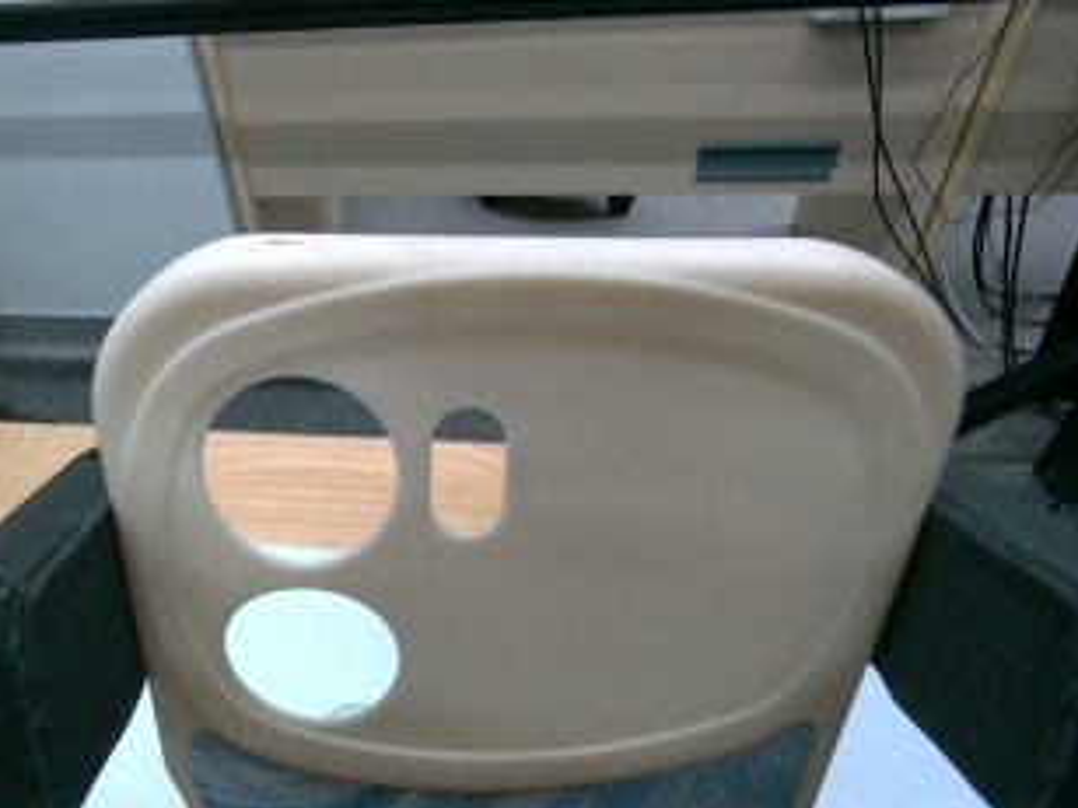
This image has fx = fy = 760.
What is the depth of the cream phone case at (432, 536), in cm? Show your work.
True span ≈ 8.0 cm
Opposite edges: (124, 536), (911, 536)
Span in the image = 911 − 124 = 787 px
Depth = focal length × true span ÷ span in the image = 760 × 8.0 ÷ 787 = 7.7 cm
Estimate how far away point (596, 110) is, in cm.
121.6
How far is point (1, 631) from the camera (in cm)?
6.2
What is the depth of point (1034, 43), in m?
1.061
